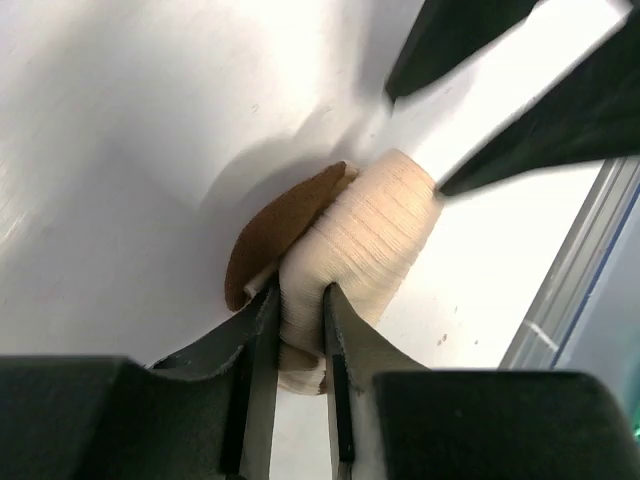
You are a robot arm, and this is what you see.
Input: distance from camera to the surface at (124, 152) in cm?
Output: 12
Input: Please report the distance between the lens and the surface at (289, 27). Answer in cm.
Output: 14
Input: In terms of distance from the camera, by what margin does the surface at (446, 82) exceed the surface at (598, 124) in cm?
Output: 10
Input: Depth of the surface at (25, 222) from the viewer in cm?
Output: 11
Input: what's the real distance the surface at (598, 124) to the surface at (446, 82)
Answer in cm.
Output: 12
